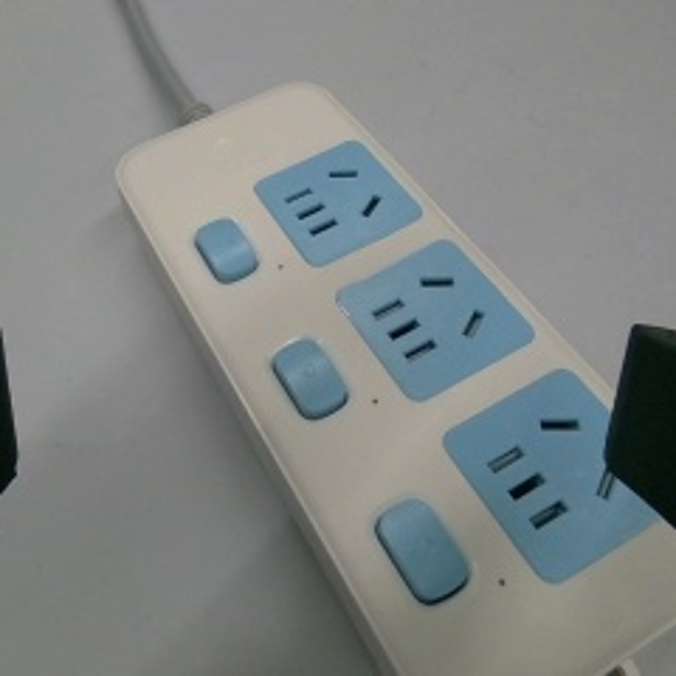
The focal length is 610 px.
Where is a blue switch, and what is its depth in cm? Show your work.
Position in the image: (226, 246)
Edges: (206, 262), (247, 238)
Apparent span = √((247 − 206)² + (262 − 238)²) = 48 px
Physical span ≈ 1.2 cm
Depth = focal length × physical span ÷ apparent span = 610 × 1.2 ÷ 48 = 15.2 cm
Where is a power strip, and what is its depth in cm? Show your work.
Position in the image: (421, 401)
Edges: (270, 470), (537, 312)
Apparent span = √((537 − 270)² + (470 − 312)²) = 310 px
Physical span ≈ 7.1 cm
Depth = focal length × physical span ÷ apparent span = 610 × 7.1 ÷ 310 = 14.0 cm
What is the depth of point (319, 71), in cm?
23.1
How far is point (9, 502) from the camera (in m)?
0.158
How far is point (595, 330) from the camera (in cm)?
16.8
